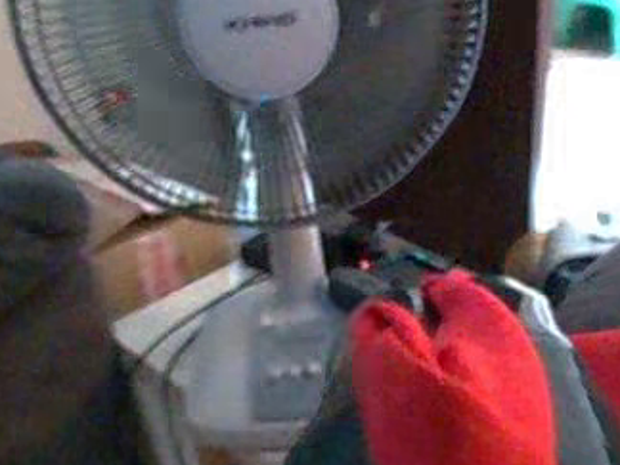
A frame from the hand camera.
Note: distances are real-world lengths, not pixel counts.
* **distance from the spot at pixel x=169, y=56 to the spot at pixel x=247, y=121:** 7 centimeters.
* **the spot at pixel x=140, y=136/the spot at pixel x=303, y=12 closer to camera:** The spot at pixel x=303, y=12.
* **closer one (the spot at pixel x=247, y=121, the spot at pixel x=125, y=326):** The spot at pixel x=247, y=121.
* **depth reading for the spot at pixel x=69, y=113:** 58 centimeters.
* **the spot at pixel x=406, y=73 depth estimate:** 58 centimeters.
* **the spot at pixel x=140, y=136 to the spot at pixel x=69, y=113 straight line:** 5 centimeters.
